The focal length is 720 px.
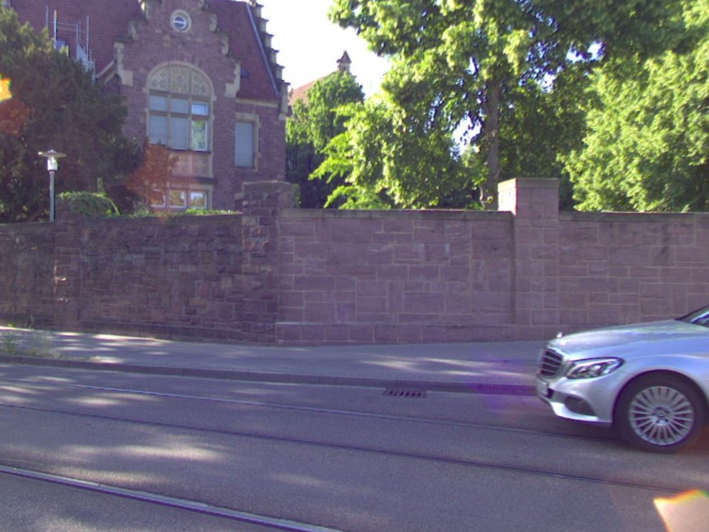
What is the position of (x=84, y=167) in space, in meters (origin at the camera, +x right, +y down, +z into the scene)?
(-8.38, -2.99, 21.34)

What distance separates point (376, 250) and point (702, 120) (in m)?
24.9

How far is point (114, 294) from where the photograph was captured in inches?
544

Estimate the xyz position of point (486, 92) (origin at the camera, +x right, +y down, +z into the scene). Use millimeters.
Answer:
(3497, -4560, 20105)

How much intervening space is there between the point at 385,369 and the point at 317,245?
300 cm

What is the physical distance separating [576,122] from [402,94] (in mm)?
5516

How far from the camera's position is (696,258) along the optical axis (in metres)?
13.4

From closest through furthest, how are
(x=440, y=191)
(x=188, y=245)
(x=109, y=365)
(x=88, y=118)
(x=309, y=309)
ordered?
(x=109, y=365) → (x=309, y=309) → (x=188, y=245) → (x=88, y=118) → (x=440, y=191)

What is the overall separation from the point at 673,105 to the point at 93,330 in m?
28.5

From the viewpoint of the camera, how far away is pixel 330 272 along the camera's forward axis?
12.3 metres

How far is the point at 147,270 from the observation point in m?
13.4

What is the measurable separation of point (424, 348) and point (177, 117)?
26.9 metres

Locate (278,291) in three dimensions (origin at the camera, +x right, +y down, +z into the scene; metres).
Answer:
(-1.29, 0.43, 12.19)

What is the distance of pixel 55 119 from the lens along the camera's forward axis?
20.3 metres

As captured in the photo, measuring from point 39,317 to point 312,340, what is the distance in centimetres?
662

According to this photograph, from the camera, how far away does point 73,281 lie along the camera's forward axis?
46.5ft

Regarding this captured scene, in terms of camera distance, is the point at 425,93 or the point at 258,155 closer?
the point at 425,93

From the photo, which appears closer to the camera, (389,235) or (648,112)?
(389,235)

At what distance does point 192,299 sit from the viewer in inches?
510

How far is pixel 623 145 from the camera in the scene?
132ft

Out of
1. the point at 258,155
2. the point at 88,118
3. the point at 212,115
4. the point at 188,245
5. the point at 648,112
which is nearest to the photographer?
the point at 188,245

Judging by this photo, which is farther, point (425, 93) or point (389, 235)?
point (425, 93)

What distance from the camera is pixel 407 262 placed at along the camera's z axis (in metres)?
12.5
